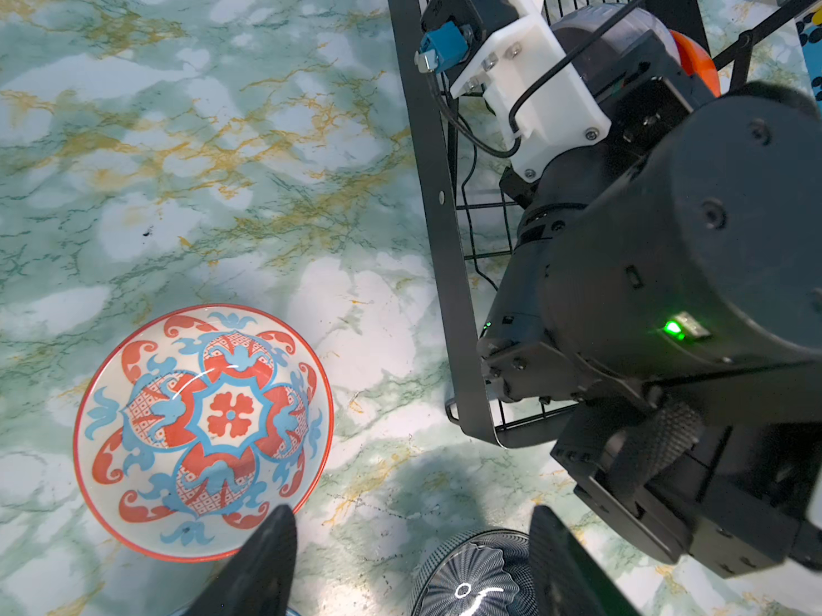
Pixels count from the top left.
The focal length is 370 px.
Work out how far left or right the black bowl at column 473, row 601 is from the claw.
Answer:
right 0.049 meters
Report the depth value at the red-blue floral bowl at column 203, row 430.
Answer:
0.240 meters
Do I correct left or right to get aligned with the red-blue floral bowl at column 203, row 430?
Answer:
left
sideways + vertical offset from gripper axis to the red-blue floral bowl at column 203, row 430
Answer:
left 0.129 meters and down 0.082 meters
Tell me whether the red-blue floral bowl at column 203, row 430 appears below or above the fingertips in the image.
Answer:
above
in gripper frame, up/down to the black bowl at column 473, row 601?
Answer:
down 0.206 meters
